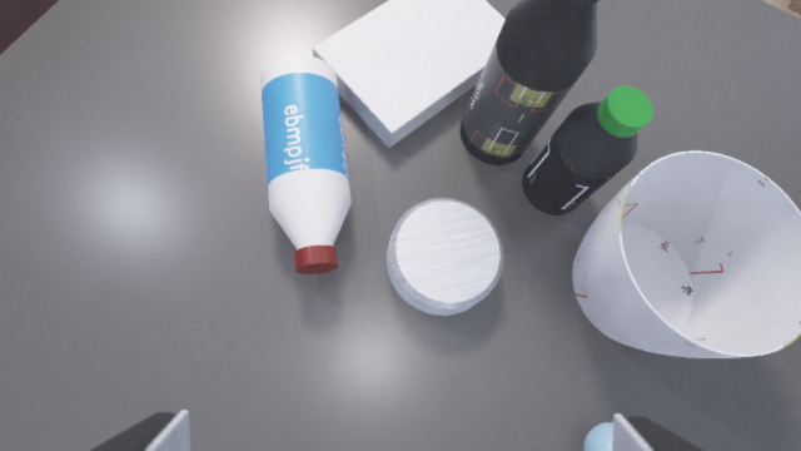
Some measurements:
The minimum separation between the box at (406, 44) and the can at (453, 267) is 6.4 centimeters.
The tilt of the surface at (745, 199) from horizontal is 86 degrees.
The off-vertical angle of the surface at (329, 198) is 49 degrees.
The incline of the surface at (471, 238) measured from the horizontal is 0 degrees.
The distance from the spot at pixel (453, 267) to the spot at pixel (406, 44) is 20.1 centimeters.
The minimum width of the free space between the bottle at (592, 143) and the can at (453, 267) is 5.3 centimeters.
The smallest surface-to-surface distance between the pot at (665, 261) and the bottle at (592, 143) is 1.0 centimeters.
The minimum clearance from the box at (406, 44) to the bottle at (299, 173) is 0.5 centimeters.
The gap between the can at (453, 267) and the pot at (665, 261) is 5.7 centimeters.
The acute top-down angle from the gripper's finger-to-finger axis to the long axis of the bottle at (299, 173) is 81 degrees.
